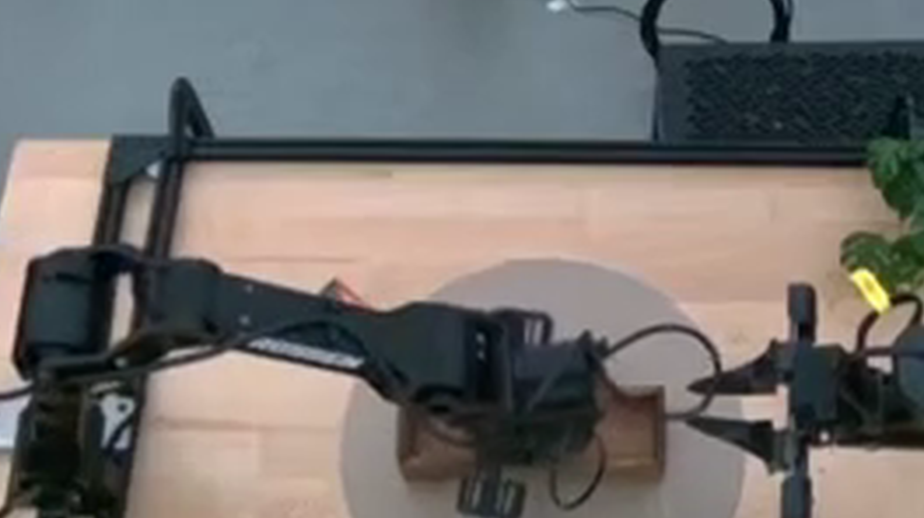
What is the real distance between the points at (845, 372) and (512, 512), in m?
0.33
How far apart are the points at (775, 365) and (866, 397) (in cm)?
6.8
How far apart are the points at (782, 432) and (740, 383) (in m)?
0.05
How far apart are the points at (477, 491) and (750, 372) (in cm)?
26.8
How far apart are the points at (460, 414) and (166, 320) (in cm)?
22.1
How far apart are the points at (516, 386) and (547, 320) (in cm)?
15.1
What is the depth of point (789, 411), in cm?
81.2
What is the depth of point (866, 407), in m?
0.78
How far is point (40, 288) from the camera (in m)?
0.70
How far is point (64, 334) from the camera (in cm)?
69.1
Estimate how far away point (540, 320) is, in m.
0.97
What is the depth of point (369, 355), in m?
0.76
